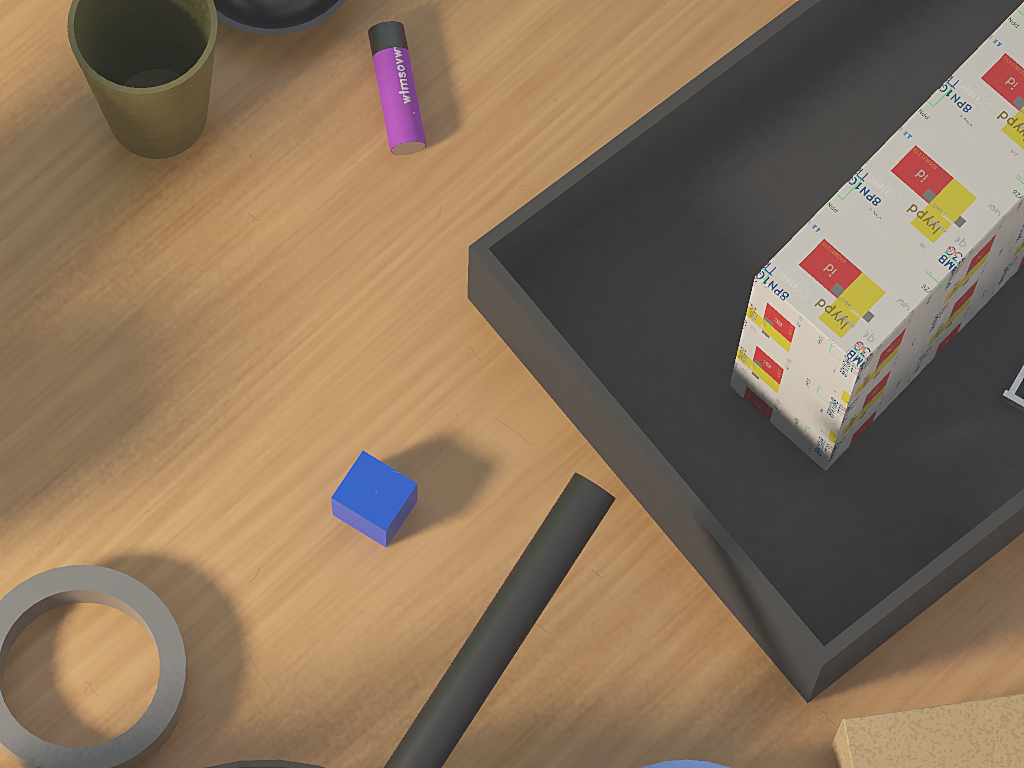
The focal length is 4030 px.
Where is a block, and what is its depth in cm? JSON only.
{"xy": [374, 499], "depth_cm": 191.3}
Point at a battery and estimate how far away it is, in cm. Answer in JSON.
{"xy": [397, 88], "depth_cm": 198.9}
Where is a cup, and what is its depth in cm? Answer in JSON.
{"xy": [147, 60], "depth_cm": 199.6}
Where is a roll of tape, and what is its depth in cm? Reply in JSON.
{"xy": [128, 602], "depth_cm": 190.1}
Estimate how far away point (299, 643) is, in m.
1.921
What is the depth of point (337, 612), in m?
1.926
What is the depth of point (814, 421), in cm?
190.2
